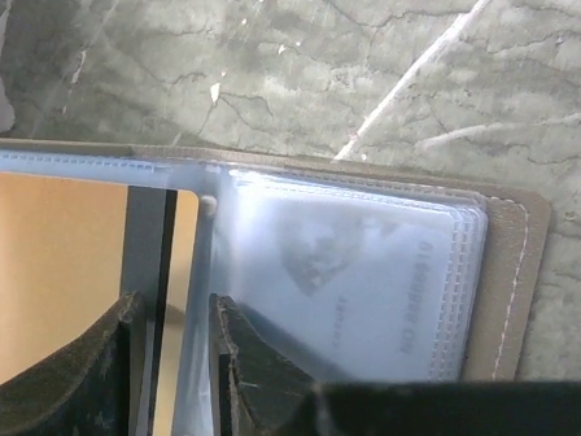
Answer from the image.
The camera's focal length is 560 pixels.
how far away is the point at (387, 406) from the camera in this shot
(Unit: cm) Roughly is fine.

4 cm

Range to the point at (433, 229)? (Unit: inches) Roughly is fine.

5 in

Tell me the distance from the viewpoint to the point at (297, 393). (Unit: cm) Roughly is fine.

8 cm

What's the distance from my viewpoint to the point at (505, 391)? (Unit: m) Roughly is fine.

0.04 m

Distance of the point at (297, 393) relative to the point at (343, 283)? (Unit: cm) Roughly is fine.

6 cm

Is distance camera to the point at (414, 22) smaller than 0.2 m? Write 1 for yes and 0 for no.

1

